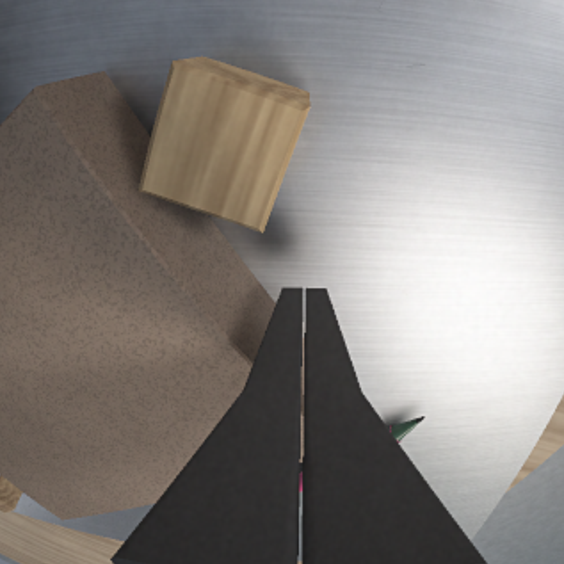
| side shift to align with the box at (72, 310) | Left 6.8cm |
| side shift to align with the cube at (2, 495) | Left 22.2cm |
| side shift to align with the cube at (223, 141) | Left 1.9cm |
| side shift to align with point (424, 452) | Right 6.4cm |
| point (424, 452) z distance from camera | 20.8cm |
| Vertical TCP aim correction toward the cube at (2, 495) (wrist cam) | Down |
